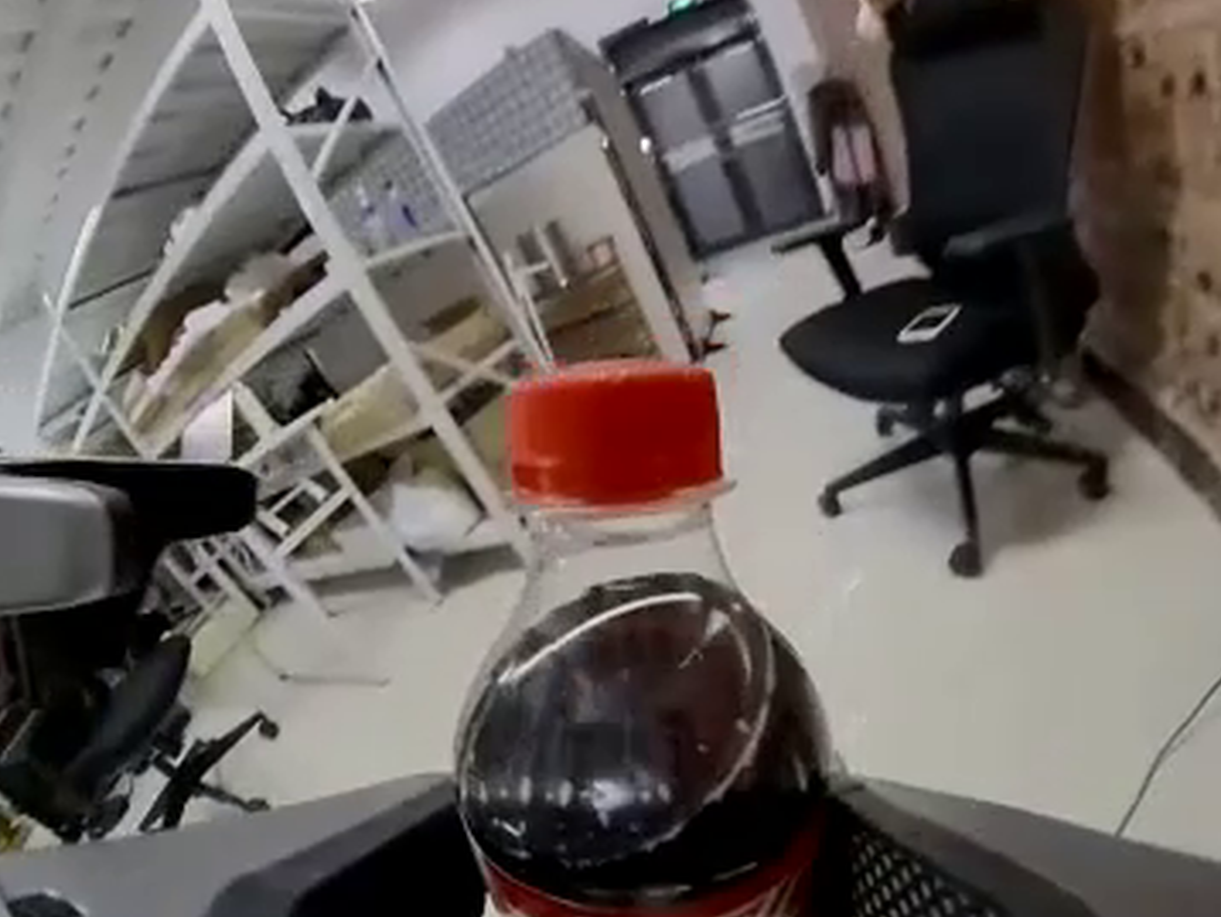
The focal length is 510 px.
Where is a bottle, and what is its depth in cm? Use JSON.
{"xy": [642, 744], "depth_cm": 7.5}
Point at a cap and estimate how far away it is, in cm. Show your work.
Position in the image: (615, 427)
Edges: (509, 434), (717, 434)
Span in pixels = 717 - 509 = 208 px
Actual span ≈ 3.3 cm
Distance = focal length * actual span / span in pixels = 510 * 3.3 / 208 = 8.1 cm
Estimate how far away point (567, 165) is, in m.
2.150
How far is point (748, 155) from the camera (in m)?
5.088
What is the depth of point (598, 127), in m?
2.031
